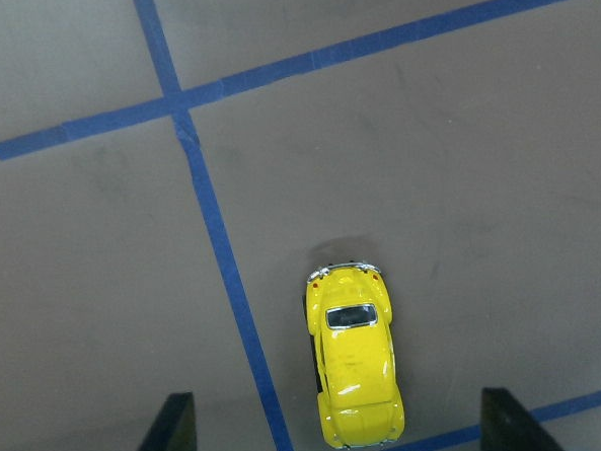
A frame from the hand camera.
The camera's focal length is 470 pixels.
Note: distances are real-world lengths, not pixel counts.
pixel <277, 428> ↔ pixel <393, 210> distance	15.1 centimetres.
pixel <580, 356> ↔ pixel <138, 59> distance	30.7 centimetres.
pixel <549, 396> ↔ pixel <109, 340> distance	26.8 centimetres.
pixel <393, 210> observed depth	26.5 centimetres.
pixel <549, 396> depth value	28.5 centimetres.
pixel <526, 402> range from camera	28.5 centimetres.
